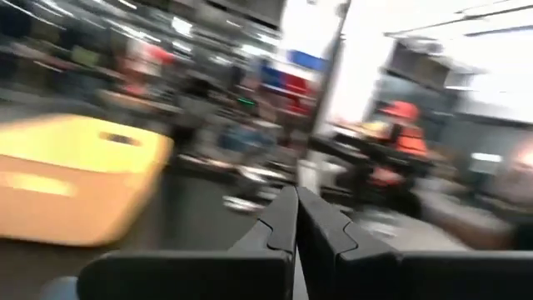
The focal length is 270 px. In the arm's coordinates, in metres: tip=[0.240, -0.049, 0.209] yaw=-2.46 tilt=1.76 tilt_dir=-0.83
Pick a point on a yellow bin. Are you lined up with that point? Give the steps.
Yellow bin: pixel (80, 174)
Where the gripper would land if it went straight down: below the image
Offset right in the image ≈ -0.241 m
Offset up in the image ≈ 0.238 m
Image right, in the arm's axes = (cos(yaw), sin(yaw)) = (cos(-2.46), sin(-2.46)) = (-0.777, -0.630)
Image up, in the arm's axes = (-sin(yaw), cos(yaw)) = (0.630, -0.777)
Move = offset right × image right + offset up × image up = -0.241 × (-0.777, -0.630) + 0.238 × (0.630, -0.777) = (0.337, -0.033) m
Goal = tip + move = (0.240, -0.049) + (0.337, -0.033) = (0.577, -0.082) m
Length of the move = √(0.337² + (-0.033)²) = 0.339 m
Lined up (within 0.02 m)? 0.339 ≥ 0.02, so no
